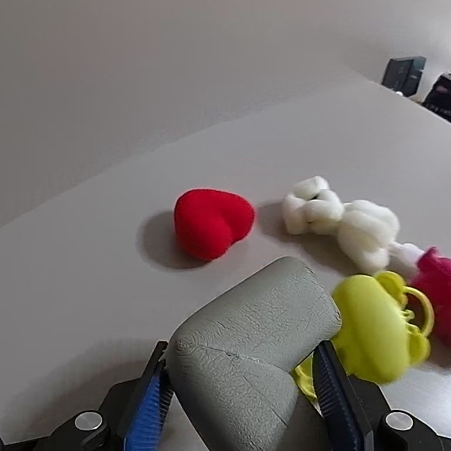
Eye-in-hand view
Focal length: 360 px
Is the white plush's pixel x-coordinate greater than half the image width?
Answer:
Yes
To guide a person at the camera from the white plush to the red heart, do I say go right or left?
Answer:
Left
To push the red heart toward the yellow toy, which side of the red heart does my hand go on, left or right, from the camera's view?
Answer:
Left
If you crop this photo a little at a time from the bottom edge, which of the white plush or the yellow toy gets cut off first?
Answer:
The yellow toy
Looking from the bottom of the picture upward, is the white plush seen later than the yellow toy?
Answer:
Yes
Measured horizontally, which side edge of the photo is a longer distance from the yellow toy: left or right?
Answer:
Left
